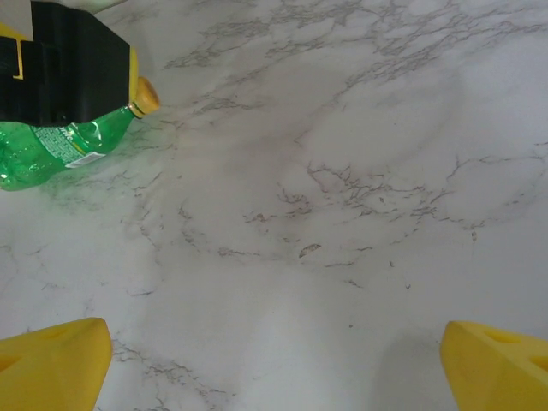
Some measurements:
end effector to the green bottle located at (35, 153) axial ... 19.8 cm.
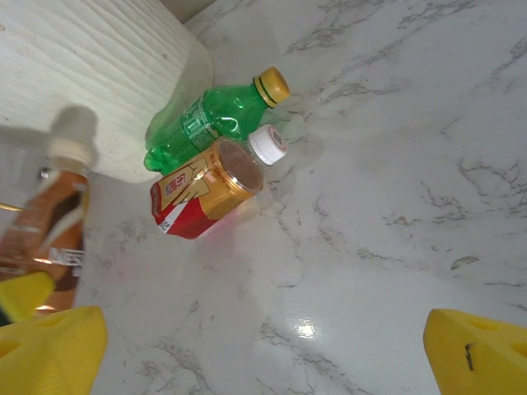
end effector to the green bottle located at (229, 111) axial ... 22.3 cm.
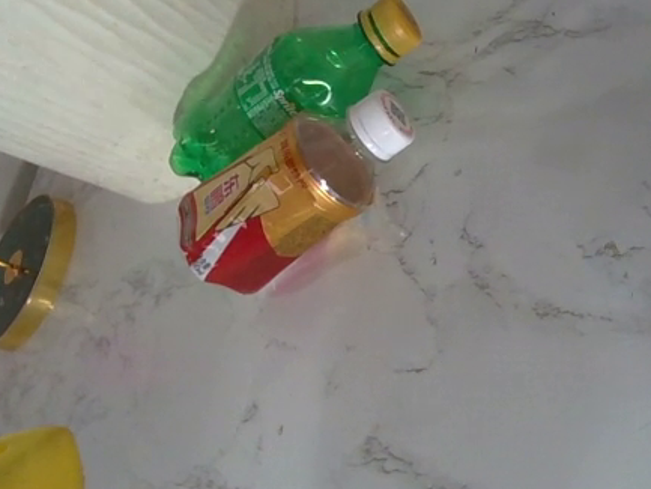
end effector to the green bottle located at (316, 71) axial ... 24.0 cm.
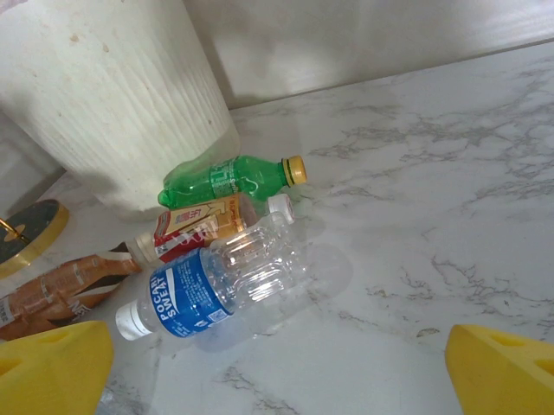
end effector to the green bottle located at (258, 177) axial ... 26.3 cm.
